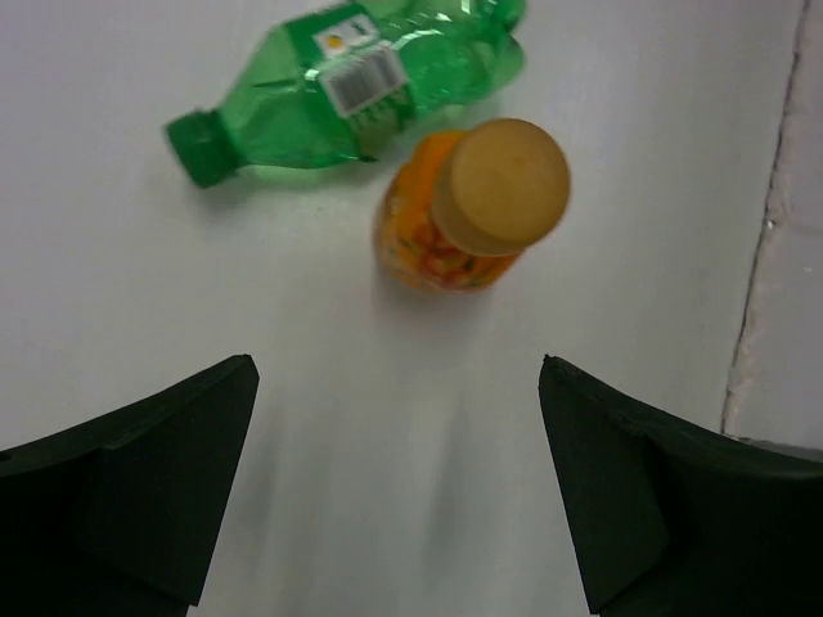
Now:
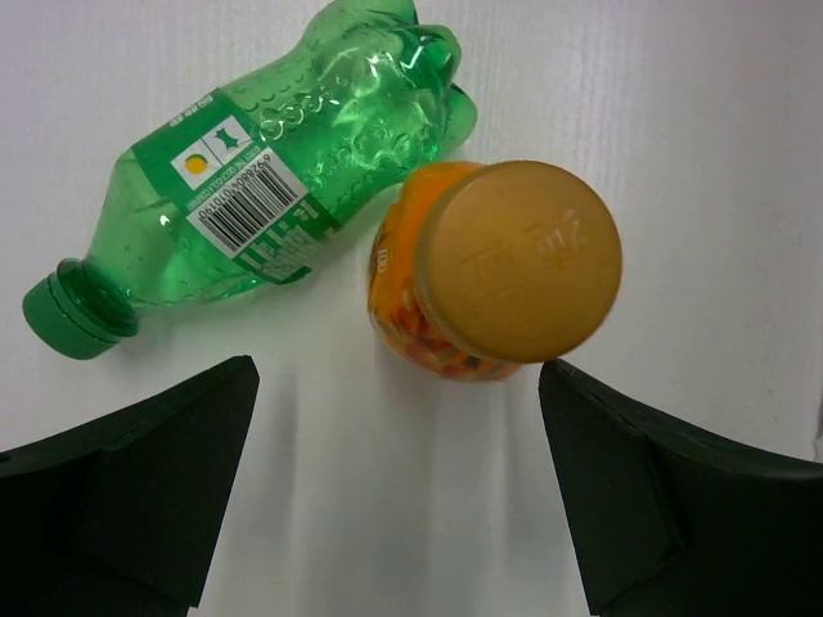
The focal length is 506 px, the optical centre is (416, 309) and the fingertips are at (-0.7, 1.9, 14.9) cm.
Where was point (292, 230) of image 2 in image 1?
[387, 109]
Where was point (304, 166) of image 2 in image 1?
[406, 63]
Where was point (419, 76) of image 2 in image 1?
[485, 31]
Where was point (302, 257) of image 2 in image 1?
[382, 138]
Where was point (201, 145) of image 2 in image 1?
[338, 29]
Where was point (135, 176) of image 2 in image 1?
[285, 41]
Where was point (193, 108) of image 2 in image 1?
[334, 6]
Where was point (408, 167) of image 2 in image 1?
[463, 97]
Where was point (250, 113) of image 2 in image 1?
[375, 17]
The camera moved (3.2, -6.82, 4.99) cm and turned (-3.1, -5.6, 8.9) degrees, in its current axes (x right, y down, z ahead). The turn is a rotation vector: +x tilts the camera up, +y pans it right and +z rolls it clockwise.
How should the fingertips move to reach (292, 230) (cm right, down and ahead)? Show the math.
In image 1: (387, 109)
Lens distortion: small
Without the rotation = (387, 109) rotated by (3.1, 5.6, -8.9) degrees = (403, 81)
Parallax in y = 81 − 230 = -149 px
Pixels from centre = 81 − 309 = -228 px
Depth = (focal length × move down − pixels from centre × move ahead) / parallax = (506 × (-6.82) − (-228) × 4.99) / (-149) = (-3450.92 − (-1137.72)) / (-149) = -2313.2 / (-149) = 15.5 cm
Right of the camera = (x − centre x) × depth / focal length = (292 − 416) × 15.5 / 506 = -3.8 cm
Down from the camera = (y − centre y) × depth / focal length = (230 − 309) × 15.5 / 506 = -2.4 cm
Offset = (right, down, depth) − fingertips = (-3.8, -2.4, 15.5) − (-0.7, 1.9, 14.9) = (-3.1, -4.3, 0.6) cm
Between the fingers? no
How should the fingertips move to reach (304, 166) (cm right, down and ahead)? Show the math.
In image 1: (406, 63)
Lens distortion: small
Without the rotation = (406, 63) rotated by (3.1, 5.6, -8.9) degrees = (415, 29)
Parallax in y = 29 − 166 = -137 px
Pixels from centre = 29 − 309 = -280 px
Depth = (focal length × move down − pixels from centre × move ahead) / parallax = (506 × (-6.82) − (-280) × 4.99) / (-137) = (-3450.92 − (-1397.2)) / (-137) = -2053.72 / (-137) = 15.0 cm
Right of the camera = (x − centre x) × depth / focal length = (304 − 416) × 15.0 / 506 = -3.3 cm
Down from the camera = (y − centre y) × depth / focal length = (166 − 309) × 15.0 / 506 = -4.2 cm
Offset = (right, down, depth) − fingertips = (-3.3, -4.2, 15.0) − (-0.7, 1.9, 14.9) = (-2.6, -6.1, 0.1) cm
Between the fingers? no
